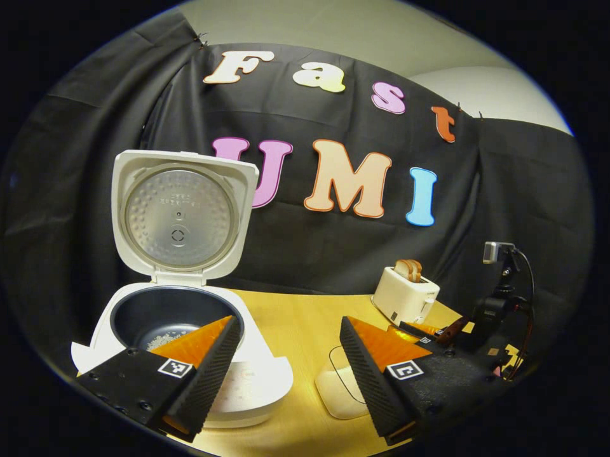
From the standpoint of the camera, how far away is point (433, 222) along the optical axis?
2.621ft

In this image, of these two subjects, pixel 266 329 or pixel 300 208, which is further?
pixel 300 208

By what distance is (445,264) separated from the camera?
0.811 meters

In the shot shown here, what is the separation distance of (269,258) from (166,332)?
0.511 meters

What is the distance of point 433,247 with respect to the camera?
0.812 meters

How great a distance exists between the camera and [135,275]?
22.82 inches

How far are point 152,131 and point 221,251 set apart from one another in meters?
0.687

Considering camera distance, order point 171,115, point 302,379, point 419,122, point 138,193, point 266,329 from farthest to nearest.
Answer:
point 419,122 → point 171,115 → point 266,329 → point 302,379 → point 138,193

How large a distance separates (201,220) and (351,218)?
57.5cm

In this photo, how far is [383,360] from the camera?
77 mm

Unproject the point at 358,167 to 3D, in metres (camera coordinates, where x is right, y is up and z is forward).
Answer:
(0.203, 0.261, 0.715)

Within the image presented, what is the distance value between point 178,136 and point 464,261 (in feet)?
4.669

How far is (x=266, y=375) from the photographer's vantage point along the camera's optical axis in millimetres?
130

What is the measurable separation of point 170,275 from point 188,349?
28.0 cm

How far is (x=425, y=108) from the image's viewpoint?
740 millimetres

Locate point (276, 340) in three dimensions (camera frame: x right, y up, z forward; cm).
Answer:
(-6.3, -29.4, 40.2)

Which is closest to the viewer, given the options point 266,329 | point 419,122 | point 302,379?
point 302,379

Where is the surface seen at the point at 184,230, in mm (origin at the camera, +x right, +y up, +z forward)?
(-193, -3, 287)

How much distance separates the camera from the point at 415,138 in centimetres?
74.3

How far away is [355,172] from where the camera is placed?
2.345 ft

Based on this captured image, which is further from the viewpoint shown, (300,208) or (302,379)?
(300,208)

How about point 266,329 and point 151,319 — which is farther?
point 266,329

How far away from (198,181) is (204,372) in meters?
0.280
